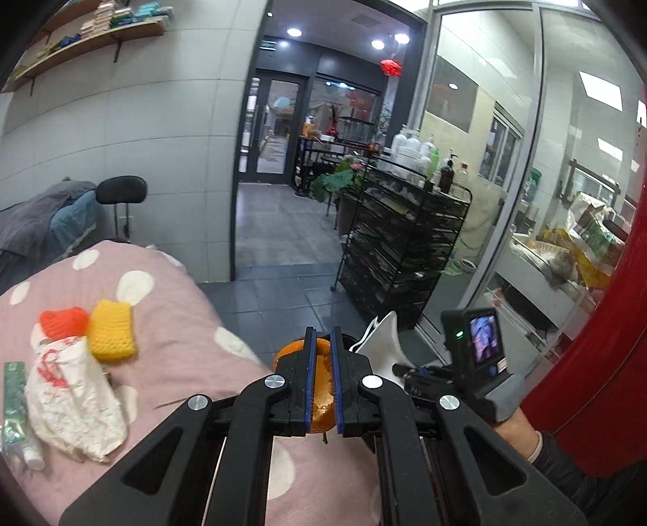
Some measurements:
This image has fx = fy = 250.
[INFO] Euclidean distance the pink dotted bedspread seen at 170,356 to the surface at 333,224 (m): 2.901
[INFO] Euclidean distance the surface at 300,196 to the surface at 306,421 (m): 4.109
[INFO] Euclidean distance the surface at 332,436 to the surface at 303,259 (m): 1.960
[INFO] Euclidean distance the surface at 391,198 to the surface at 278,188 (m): 3.408
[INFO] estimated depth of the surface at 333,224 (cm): 304.0
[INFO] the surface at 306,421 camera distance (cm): 6.5
